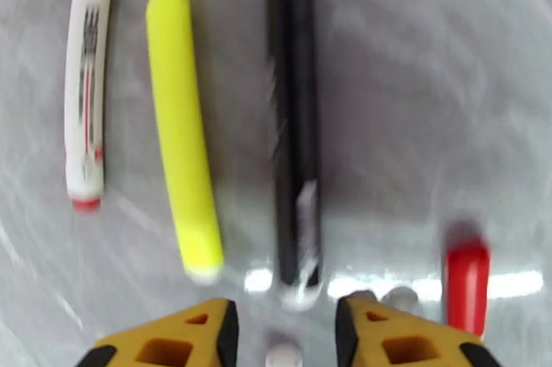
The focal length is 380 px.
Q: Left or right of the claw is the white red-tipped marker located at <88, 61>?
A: left
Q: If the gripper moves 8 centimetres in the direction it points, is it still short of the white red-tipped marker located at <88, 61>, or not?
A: Nope
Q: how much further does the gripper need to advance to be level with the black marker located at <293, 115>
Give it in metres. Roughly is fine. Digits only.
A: 0.04
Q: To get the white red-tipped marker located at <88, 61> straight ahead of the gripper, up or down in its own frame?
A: up
